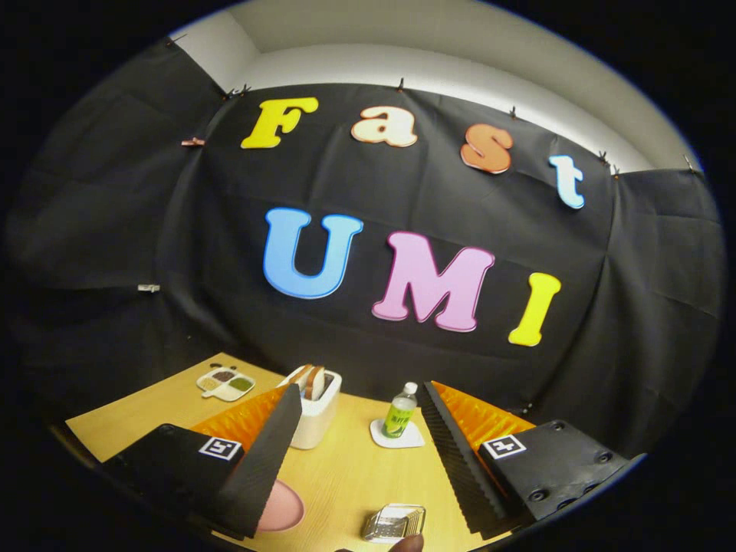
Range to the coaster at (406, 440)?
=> 52.0 centimetres.
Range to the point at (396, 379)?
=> 80.7 centimetres.
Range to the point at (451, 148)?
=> 71.3 centimetres.
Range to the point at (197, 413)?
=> 43.7 centimetres.
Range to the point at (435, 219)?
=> 74.7 centimetres.
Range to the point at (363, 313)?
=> 79.6 centimetres.
